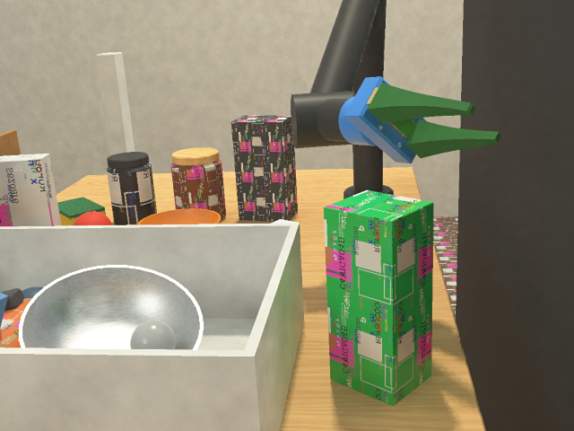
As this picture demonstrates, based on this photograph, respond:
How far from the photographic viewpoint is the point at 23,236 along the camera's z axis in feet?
2.62

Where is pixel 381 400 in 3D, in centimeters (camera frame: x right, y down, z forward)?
(8.9, 17.3, 61.8)

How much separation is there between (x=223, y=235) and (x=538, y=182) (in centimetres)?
37.7

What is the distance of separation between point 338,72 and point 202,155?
347 millimetres

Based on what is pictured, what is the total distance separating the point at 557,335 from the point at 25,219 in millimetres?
737

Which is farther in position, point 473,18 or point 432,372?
point 473,18

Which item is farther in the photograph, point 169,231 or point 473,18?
point 473,18

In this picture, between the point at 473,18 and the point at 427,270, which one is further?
the point at 473,18

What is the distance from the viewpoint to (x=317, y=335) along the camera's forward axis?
750 millimetres

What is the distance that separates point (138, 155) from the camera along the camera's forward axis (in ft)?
3.77

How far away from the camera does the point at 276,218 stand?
1148 mm

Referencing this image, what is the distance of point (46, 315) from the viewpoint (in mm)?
637

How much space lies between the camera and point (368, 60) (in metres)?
1.07

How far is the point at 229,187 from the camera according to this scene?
1.39 m

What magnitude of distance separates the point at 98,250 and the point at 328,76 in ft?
1.18

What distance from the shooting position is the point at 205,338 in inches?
29.57

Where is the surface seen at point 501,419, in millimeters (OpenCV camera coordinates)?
(336, 320, 1031)
